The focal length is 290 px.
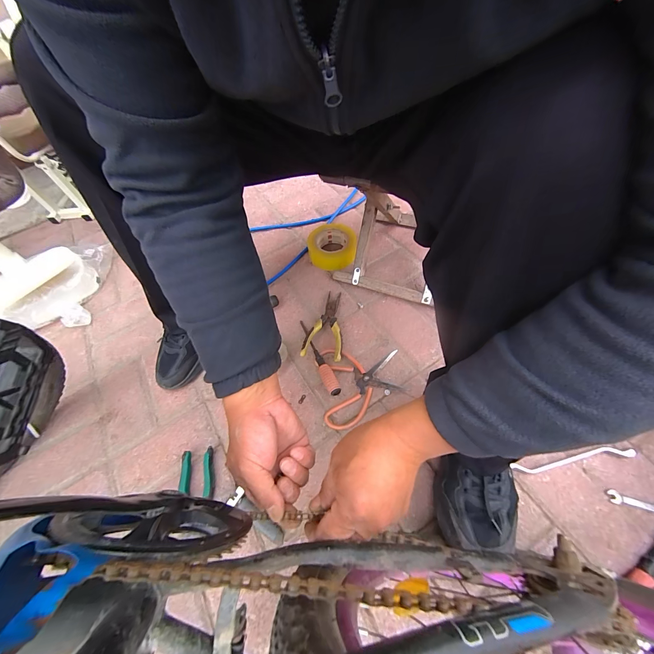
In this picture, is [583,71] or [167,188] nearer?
[583,71]

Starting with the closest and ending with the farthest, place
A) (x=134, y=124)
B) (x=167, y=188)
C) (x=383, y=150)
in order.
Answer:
(x=134, y=124) → (x=167, y=188) → (x=383, y=150)

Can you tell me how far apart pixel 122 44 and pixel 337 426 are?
1.740 feet

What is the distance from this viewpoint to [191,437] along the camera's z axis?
56.2cm

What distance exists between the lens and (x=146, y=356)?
2.202ft

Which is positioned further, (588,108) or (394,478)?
(394,478)

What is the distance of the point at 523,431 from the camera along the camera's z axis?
199 millimetres

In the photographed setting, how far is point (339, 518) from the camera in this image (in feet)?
0.818

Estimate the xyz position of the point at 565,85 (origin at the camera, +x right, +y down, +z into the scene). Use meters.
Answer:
(0.121, -0.123, 0.146)

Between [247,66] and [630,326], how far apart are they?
0.280m

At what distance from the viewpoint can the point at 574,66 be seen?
143 millimetres

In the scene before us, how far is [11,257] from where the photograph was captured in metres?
0.706

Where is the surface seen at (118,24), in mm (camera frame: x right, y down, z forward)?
(-131, -191, 182)

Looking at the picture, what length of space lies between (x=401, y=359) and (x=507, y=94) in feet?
1.611

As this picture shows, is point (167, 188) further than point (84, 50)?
Yes

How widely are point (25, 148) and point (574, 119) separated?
4.042ft

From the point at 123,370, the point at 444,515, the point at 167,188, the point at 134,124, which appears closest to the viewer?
the point at 134,124

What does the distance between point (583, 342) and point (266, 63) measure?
26.2 cm

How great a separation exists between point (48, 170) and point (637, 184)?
1.290 m

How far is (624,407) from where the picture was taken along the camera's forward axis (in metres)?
0.164

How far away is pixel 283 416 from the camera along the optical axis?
1.080 feet

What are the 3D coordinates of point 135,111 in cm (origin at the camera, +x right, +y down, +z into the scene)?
(-14.1, -15.8, 21.2)

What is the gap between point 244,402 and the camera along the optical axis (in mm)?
314
